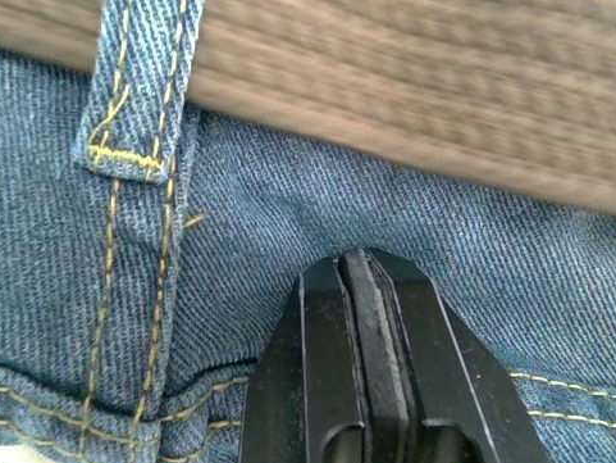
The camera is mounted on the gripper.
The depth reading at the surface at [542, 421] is 9.0cm.
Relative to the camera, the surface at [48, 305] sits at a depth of 7.9cm.
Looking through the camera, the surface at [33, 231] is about 7.8cm away.
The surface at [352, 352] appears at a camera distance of 6.4cm.
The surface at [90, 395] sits 7.8cm from the camera.
